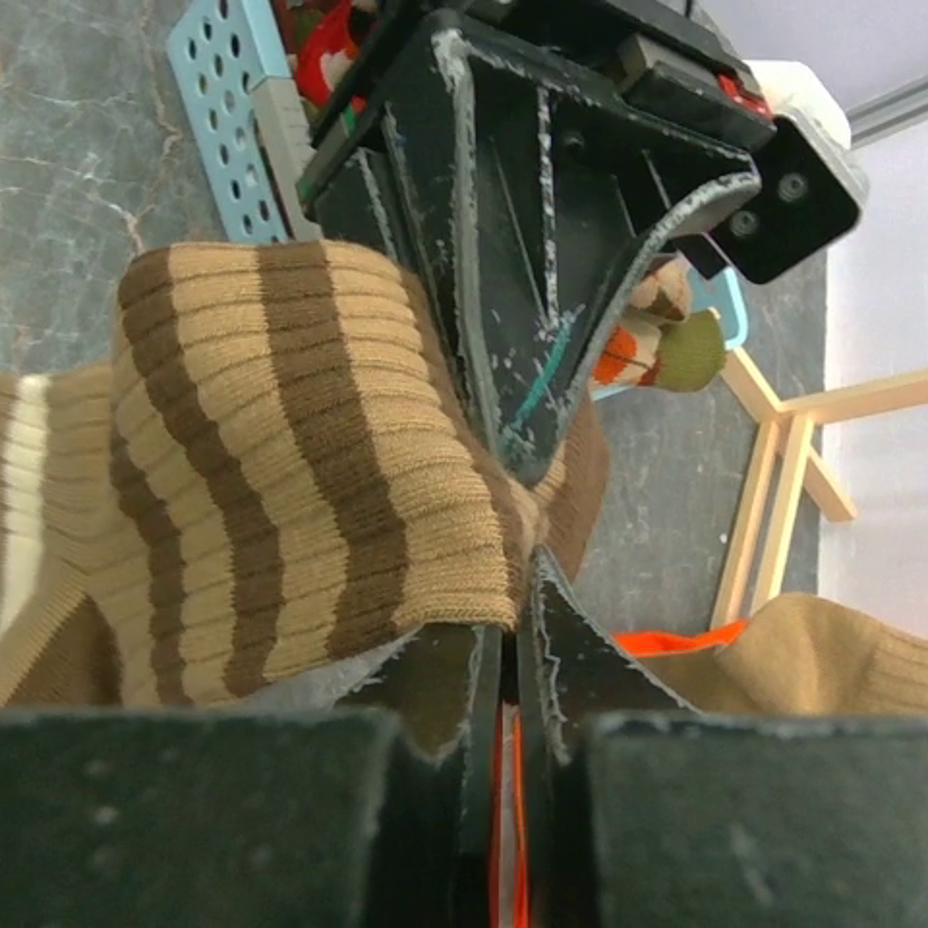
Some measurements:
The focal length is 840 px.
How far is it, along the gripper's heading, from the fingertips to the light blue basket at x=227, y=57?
~24.0 cm
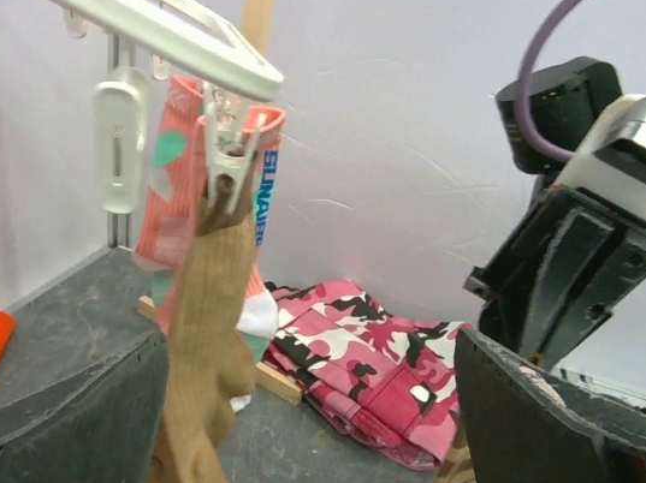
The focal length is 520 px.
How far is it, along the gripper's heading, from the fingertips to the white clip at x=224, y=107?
~12.9 cm
